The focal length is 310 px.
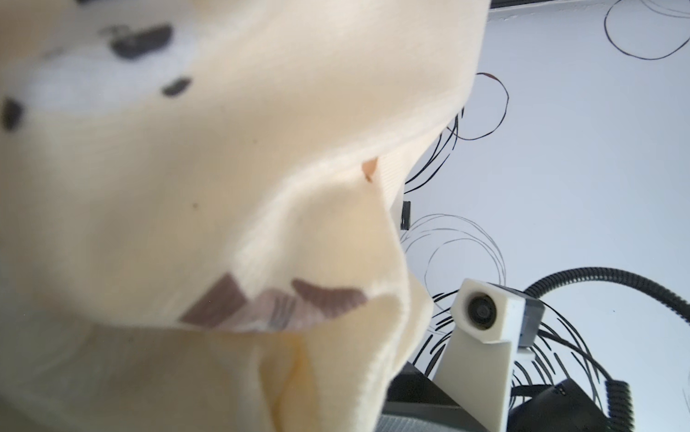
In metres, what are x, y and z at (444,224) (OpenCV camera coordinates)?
(0.181, 0.015, 0.602)

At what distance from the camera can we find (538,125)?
59.0cm

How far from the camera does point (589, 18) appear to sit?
0.591 m

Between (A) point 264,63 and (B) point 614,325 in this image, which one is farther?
(B) point 614,325

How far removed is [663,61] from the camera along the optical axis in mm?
564

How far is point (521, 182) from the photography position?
0.586 meters

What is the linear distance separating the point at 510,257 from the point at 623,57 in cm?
36.3

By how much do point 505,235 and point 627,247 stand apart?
167mm

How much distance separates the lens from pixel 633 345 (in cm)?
53.1

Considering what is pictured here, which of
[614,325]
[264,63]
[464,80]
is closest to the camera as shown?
[264,63]

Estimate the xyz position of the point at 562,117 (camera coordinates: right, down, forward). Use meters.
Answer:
(0.371, -0.159, 0.585)

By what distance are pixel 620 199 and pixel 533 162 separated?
0.133 m

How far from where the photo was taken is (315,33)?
73mm

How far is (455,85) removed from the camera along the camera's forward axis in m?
0.103

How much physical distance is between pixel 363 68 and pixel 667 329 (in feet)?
2.231

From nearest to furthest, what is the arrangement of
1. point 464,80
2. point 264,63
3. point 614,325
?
1. point 264,63
2. point 464,80
3. point 614,325

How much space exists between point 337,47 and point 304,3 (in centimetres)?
1.3

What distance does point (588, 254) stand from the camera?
1.805 ft

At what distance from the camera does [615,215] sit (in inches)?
21.72

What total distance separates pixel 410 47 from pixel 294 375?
9.2 cm

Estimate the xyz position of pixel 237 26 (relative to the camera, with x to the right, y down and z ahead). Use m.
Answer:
(-0.021, -0.035, 0.059)

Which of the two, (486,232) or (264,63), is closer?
(264,63)
